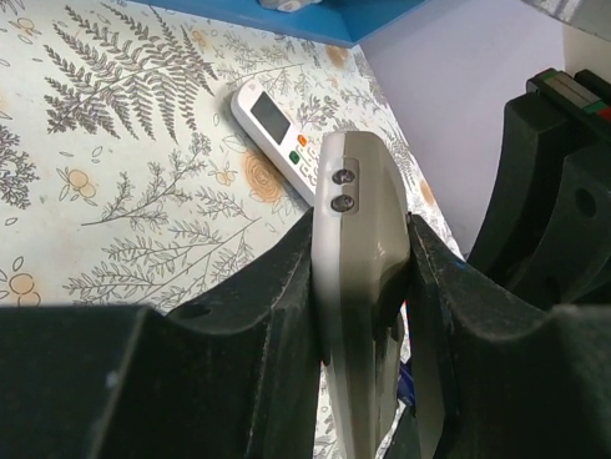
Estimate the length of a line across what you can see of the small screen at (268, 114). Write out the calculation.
Real size ≈ 3.6 cm
Edge pixels: (256, 100), (285, 135)
Size in the image = √((285 - 256)² + (135 - 100)²) = 45 px
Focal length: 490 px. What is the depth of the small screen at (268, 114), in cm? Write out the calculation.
Distance from the camera = focal length × real size / size in the image = 490 × 3.6 / 45 = 39.2 cm
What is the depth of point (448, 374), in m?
0.063
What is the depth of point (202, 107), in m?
0.359
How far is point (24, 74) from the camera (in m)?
0.247
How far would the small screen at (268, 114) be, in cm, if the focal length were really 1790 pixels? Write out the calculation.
Distance from the camera = focal length × real size / size in the image = 1790 × 3.6 / 45 = 143.2 cm
